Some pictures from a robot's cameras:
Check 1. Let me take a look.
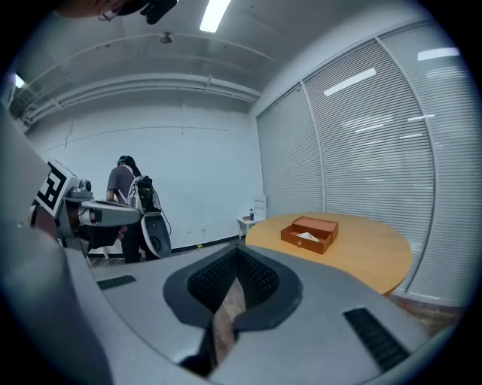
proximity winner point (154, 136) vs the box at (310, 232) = The box at (310, 232).
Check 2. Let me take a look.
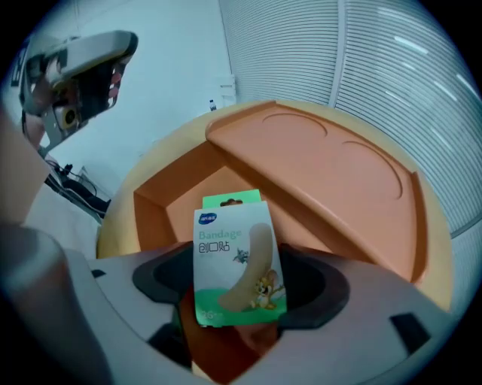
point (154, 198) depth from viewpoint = 0.13 m.
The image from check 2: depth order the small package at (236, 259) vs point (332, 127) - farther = Point (332, 127).
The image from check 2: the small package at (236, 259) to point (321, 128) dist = 0.17 m.
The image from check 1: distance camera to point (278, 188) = 1.80 m.
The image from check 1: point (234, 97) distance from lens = 1.85 m.
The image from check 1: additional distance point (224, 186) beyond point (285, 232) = 1.54 m.
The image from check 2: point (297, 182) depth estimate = 0.08 m.
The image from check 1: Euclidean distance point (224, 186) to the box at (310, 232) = 1.71 m.
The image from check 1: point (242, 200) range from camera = 2.25 m.
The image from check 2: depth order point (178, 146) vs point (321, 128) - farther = Point (178, 146).
